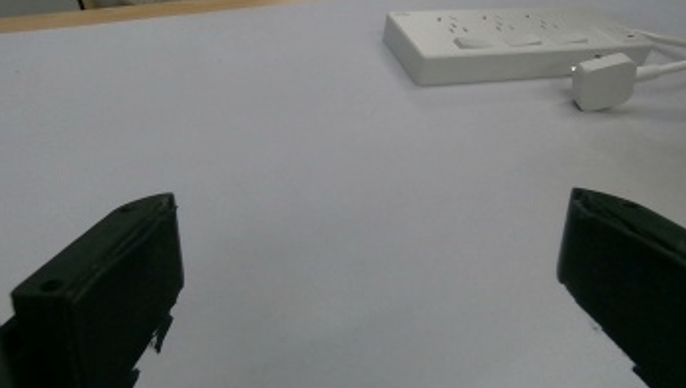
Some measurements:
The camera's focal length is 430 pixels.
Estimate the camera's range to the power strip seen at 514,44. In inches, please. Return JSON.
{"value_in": 13.4}

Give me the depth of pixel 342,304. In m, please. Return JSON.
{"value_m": 0.188}

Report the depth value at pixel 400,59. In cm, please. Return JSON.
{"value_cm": 35.4}

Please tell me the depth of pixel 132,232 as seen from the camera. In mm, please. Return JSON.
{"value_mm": 74}

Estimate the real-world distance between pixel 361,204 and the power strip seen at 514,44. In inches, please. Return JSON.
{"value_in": 8.2}

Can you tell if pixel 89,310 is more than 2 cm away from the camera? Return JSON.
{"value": true}

